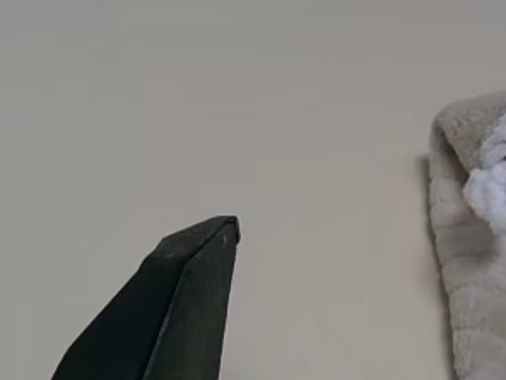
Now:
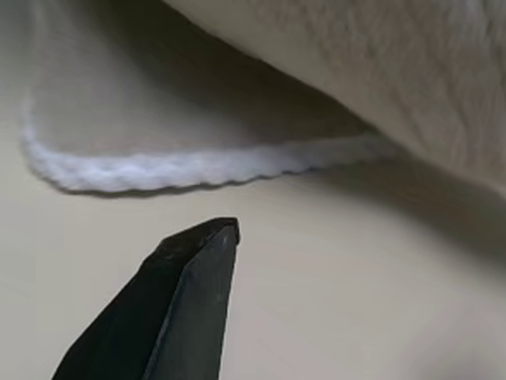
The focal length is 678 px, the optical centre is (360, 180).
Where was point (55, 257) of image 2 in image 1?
[366, 188]
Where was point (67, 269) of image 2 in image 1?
[377, 192]
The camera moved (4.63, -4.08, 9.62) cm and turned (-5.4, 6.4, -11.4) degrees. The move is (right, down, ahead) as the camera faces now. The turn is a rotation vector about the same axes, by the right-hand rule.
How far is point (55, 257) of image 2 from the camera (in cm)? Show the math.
Same point in image 1: (366, 188)
Lens distortion: small
Corrected for the turn = (366, 188) rotated by (5.4, -6.4, 11.4) degrees = (295, 118)
Shift in x = 295 − 55 = 240 px
Pixels from centre = 295 − 360 = -65 px
Depth = (focal length × move right − pixels from centre × move ahead) ÷ shift = (678 × 4.63 − (-65) × 9.62) ÷ 240 = (3139.14 − (-625.3)) ÷ 240 = 3764.44 ÷ 240 = 15.7 cm
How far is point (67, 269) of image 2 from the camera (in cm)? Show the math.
Same point in image 1: (377, 192)
Lens distortion: small
Corrected for the turn = (377, 192) rotated by (5.4, -6.4, 11.4) degrees = (305, 124)
Shift in x = 305 − 67 = 238 px
Pixels from centre = 305 − 360 = -55 px
Depth = (focal length × move right − pixels from centre × move ahead) ÷ shift = (678 × 4.63 − (-55) × 9.62) ÷ 238 = (3139.14 − (-529.1)) ÷ 238 = 3668.24 ÷ 238 = 15.4 cm
